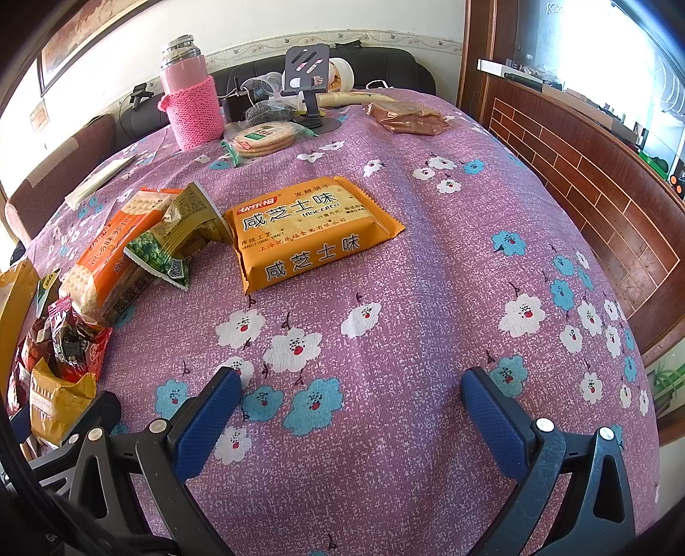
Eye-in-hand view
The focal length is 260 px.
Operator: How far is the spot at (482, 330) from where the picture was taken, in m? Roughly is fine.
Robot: 0.12m
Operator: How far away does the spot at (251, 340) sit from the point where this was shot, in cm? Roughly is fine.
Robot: 12cm
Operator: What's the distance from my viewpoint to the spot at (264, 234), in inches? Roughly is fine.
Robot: 5in
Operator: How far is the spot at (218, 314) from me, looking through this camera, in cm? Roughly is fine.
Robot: 13cm
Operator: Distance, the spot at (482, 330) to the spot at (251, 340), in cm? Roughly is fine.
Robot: 11cm
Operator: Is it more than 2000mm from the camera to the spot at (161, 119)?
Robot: no
